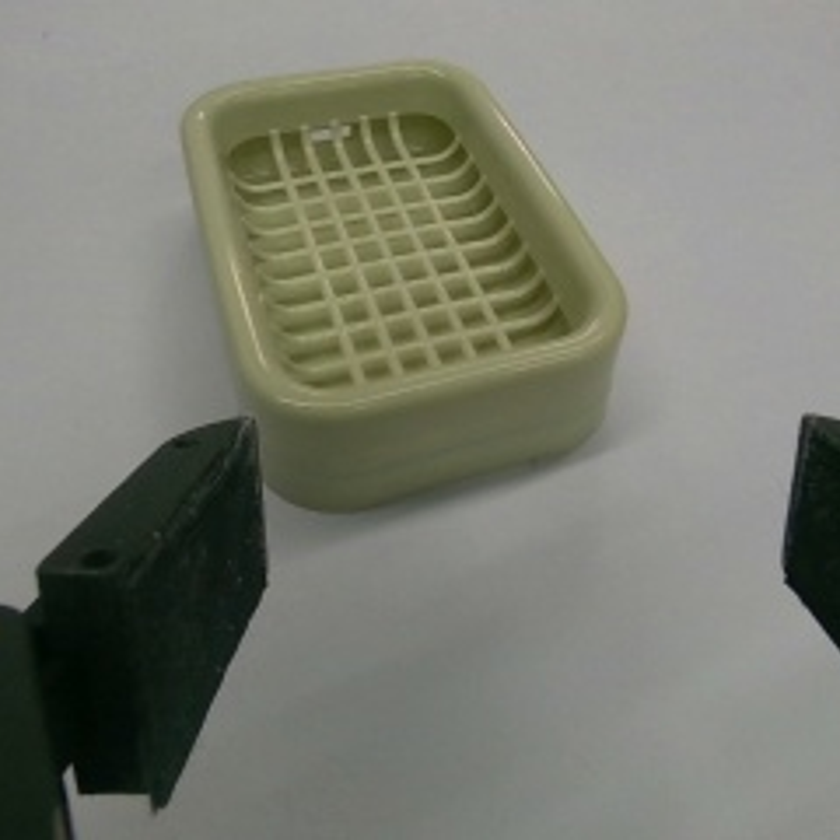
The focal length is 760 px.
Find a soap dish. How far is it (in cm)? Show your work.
Location: (418, 292)
Opposite edges: (226, 314), (579, 226)
Apparent size = sqrt((579 - 226)^2 + (314 - 226)^2) = 364 px
Physical size: about 8.3 cm
Distance = focal length * physical size / apparent size = 760 * 8.3 / 364 = 17.3 cm
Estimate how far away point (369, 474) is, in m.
0.160
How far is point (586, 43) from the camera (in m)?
0.297
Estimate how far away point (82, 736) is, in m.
0.069
